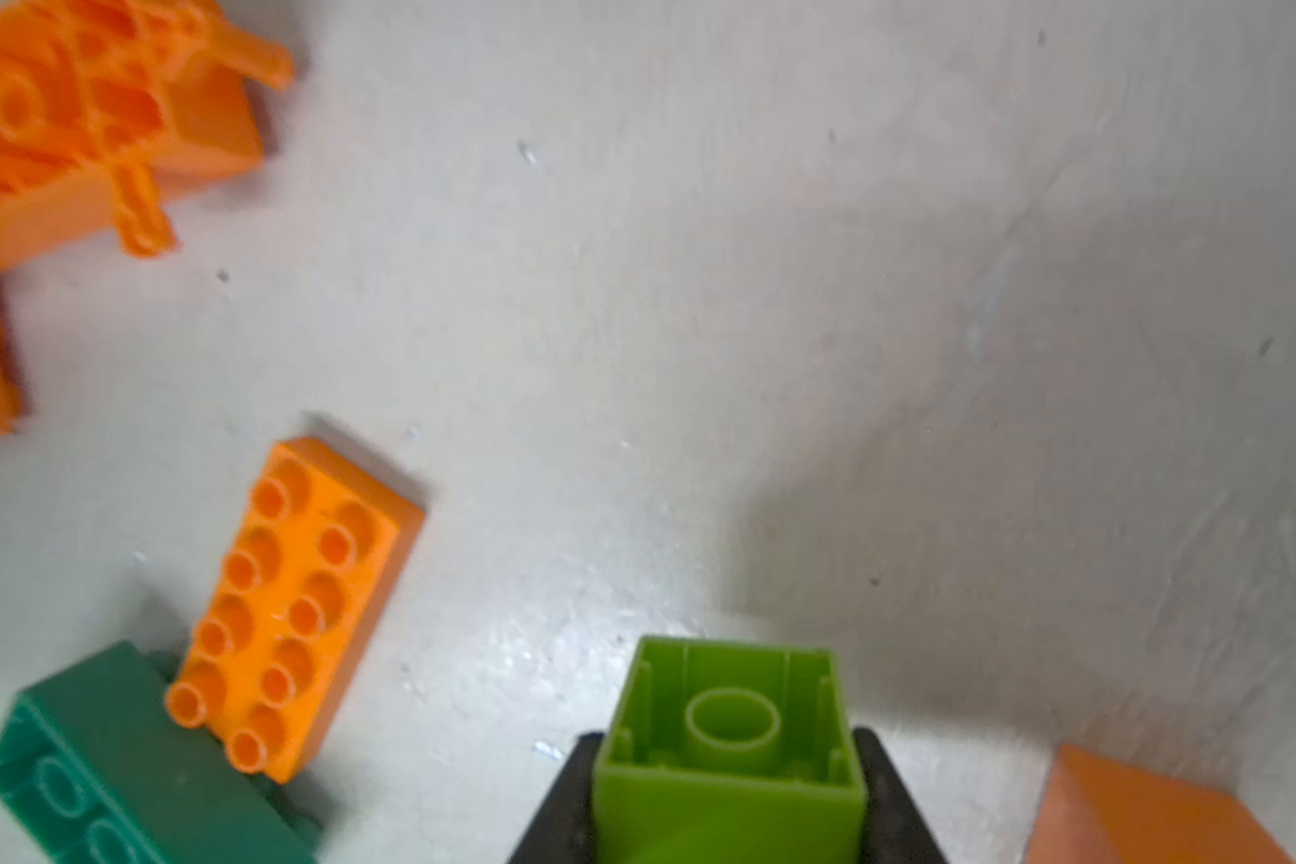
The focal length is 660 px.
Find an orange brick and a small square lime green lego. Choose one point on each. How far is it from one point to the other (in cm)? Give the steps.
Orange brick: pixel (327, 533), depth ≈ 12.9 cm
Small square lime green lego: pixel (729, 794), depth ≈ 7.8 cm
Gap in the image plane ≈ 8.1 cm
Depth gap = 12.9 - 7.8 = 5.1 cm
Straight-line distance = √(gap in the image plane² + depth gap²) = √(8.1² + 5.1²) = 9.6 cm
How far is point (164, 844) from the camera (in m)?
0.128
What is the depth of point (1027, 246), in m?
0.115
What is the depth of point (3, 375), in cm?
15.4
